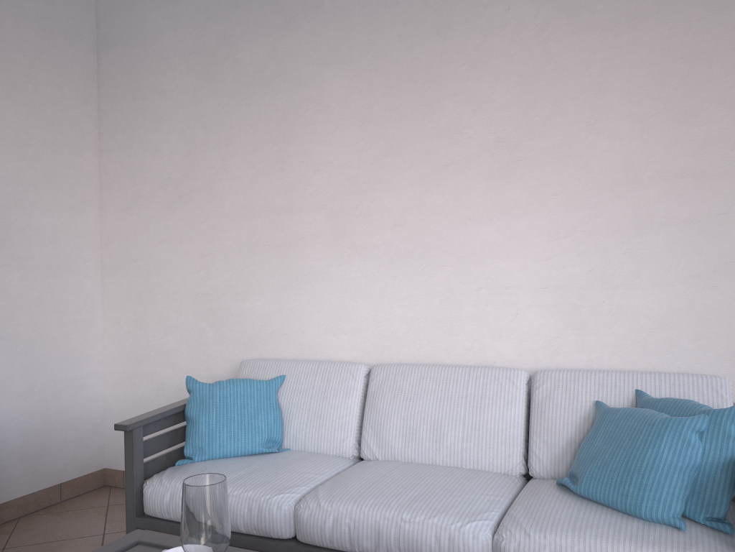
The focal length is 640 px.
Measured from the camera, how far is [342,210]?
2941 millimetres

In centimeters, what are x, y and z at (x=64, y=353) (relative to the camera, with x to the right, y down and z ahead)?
(-160, 41, 336)

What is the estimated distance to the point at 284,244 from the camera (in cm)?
307

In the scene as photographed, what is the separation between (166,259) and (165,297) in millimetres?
203

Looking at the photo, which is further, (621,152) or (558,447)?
(621,152)

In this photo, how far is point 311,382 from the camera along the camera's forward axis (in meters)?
2.74

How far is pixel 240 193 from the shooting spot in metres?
3.19

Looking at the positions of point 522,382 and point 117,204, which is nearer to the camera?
point 522,382

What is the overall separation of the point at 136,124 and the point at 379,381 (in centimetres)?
201

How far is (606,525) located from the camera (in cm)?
178

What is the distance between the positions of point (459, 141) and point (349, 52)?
70 cm

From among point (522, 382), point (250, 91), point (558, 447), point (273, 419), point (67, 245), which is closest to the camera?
point (558, 447)

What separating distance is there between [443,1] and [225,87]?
1.17 m

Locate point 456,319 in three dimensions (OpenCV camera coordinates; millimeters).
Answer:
(380, 185, 2705)

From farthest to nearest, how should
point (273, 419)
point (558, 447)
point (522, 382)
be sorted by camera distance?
1. point (273, 419)
2. point (522, 382)
3. point (558, 447)

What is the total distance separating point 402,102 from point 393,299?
87 cm

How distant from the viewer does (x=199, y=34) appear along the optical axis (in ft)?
10.8

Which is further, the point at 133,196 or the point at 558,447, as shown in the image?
the point at 133,196

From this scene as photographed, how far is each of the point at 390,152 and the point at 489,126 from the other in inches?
18.0

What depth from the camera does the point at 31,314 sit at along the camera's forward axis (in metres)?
3.19

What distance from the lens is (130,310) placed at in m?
3.50

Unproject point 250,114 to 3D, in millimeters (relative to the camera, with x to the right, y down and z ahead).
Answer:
(-579, -800, 3158)

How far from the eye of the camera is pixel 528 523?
6.04 feet
